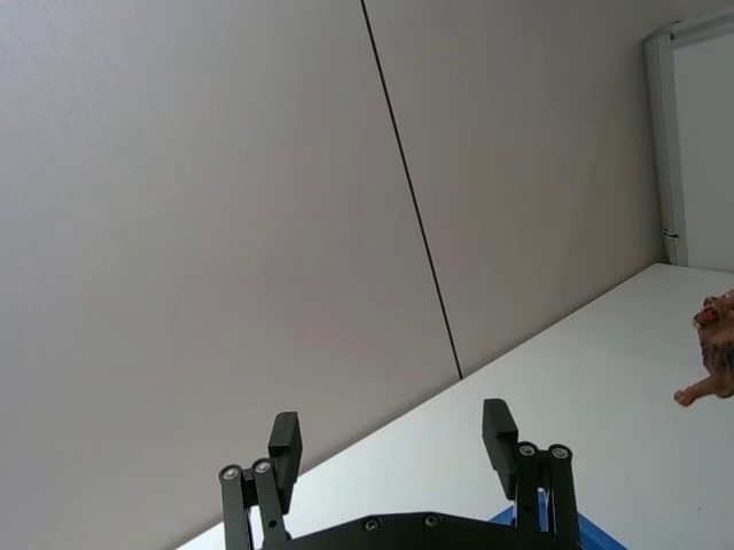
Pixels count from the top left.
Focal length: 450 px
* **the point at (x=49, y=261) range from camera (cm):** 39.3
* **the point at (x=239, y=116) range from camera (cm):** 44.7
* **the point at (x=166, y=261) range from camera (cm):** 43.5
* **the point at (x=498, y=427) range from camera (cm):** 15.2
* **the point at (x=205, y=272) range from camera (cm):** 45.3
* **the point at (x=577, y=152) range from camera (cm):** 65.1
